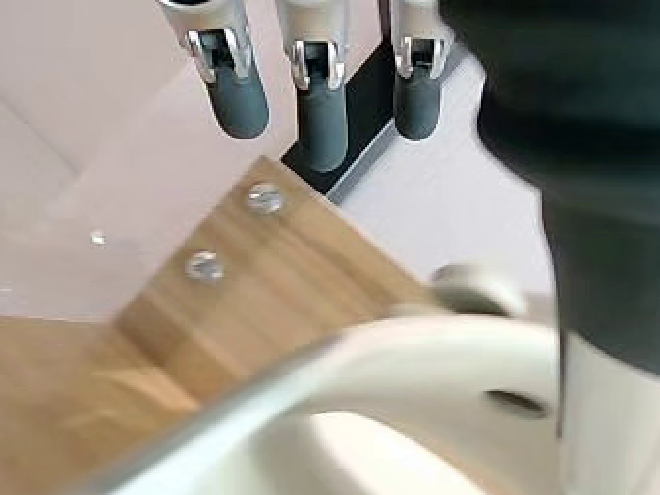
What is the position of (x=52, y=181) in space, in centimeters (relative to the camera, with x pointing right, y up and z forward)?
(-35.4, 8.5, 78.2)

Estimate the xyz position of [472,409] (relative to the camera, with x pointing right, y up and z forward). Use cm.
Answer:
(2.8, -3.1, 11.3)

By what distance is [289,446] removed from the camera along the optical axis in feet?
0.37

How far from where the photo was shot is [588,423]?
0.221ft

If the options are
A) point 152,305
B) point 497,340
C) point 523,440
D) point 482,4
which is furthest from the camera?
point 152,305

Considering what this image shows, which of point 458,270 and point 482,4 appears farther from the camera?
point 458,270

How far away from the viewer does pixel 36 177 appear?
771 mm

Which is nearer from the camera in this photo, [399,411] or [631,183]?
[631,183]

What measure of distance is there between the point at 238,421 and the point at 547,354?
5.2cm

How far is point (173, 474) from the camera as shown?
0.10 meters

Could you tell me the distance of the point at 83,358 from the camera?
5.91 inches

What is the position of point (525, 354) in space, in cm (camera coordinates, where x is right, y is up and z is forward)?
(3.2, -1.8, 9.6)

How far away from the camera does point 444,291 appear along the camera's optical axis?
15.6 cm

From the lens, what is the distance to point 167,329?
17.3 centimetres

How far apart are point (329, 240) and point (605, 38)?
0.12m

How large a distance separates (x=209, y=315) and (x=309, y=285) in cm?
3.1

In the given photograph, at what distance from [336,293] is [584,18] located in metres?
0.12

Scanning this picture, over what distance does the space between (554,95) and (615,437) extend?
0.04 metres

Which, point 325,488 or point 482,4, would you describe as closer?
point 482,4

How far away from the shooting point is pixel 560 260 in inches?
2.42

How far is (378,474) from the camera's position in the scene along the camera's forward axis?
0.386 ft

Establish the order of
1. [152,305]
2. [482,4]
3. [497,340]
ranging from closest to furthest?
1. [482,4]
2. [497,340]
3. [152,305]
